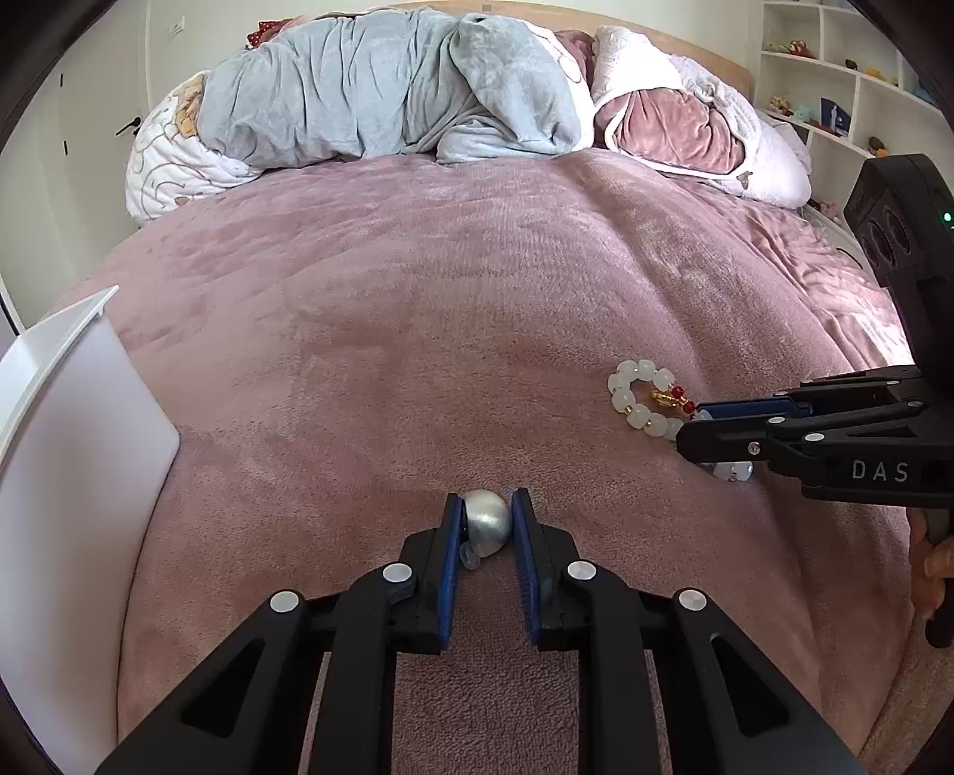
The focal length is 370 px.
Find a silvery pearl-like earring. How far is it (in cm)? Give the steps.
Position in the image: (488, 525)
Opposite edges: (485, 557), (487, 490)
Span in pixels = √((487 − 485)² + (557 − 490)²) = 67 px
Real span ≈ 2.2 cm
Distance from the camera = focal length × real span ÷ span in pixels = 370 × 2.2 ÷ 67 = 12.1 cm
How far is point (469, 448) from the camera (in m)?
0.14
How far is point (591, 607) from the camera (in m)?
0.07
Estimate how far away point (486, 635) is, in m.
0.10
